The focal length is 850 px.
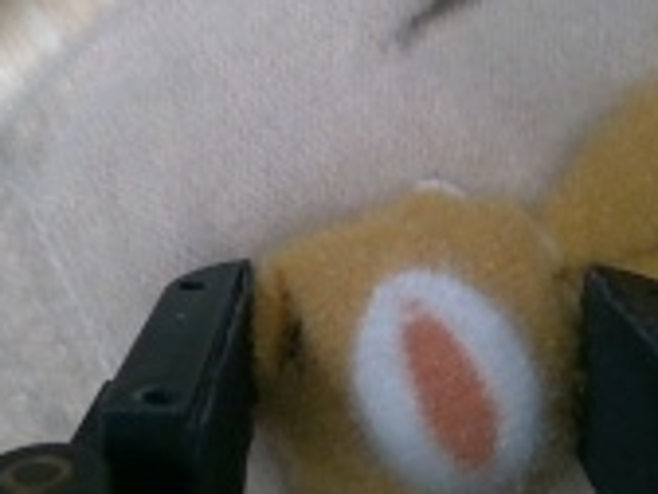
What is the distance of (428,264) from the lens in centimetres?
10.0

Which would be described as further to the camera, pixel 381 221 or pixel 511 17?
pixel 511 17

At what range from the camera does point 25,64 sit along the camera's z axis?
12.4 cm

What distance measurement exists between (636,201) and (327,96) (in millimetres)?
44

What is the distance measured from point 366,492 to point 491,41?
64 mm

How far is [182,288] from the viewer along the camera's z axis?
92 mm

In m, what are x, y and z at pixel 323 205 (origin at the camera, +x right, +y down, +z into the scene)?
(-0.001, -0.006, 0.120)

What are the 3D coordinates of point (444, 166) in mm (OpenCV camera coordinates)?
(16, -11, 120)

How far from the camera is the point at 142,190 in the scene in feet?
0.399

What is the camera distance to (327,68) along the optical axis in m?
0.122

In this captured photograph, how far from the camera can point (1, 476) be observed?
0.215ft

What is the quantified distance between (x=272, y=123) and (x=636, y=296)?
0.057 metres

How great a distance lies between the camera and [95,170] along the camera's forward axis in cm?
12.2

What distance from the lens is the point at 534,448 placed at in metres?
0.090

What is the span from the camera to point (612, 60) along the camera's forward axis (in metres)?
0.120

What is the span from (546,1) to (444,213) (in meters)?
0.045

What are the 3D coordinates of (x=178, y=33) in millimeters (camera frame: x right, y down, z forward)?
(-22, -31, 123)

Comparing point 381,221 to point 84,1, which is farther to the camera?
point 84,1

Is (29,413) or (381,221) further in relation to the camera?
(29,413)

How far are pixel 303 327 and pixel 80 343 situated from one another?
4.2cm
